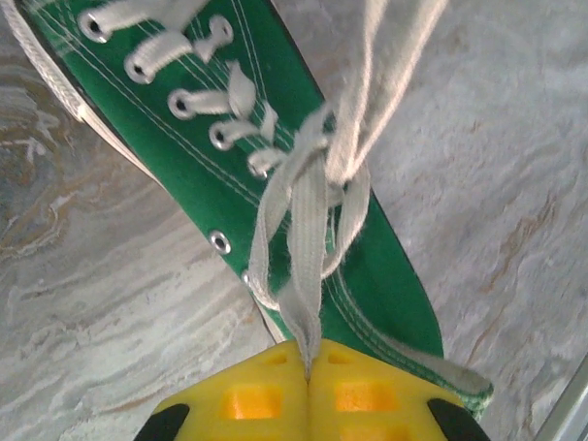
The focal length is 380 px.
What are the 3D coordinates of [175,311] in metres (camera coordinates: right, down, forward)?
(-0.050, 0.039, 0.162)

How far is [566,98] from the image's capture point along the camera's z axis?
0.750 feet

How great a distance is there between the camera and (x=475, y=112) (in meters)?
0.210

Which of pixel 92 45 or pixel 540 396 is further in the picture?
pixel 540 396

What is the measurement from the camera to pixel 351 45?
7.49 inches

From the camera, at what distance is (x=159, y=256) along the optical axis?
16.1 centimetres

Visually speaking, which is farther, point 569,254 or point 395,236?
point 569,254

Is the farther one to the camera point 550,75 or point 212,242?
point 550,75

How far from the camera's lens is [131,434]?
0.509 feet

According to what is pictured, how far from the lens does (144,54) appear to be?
12.4 cm

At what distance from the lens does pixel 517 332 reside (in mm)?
211

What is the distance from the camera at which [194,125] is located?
13.1 cm

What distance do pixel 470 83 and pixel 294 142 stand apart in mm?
143

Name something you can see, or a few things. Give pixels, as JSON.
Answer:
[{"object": "laces", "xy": [308, 227]}]

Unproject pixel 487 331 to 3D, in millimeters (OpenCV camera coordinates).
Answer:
(105, 61, 205)

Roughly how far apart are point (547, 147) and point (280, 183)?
195mm

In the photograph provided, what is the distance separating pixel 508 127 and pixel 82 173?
0.221 meters

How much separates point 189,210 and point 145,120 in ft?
0.110
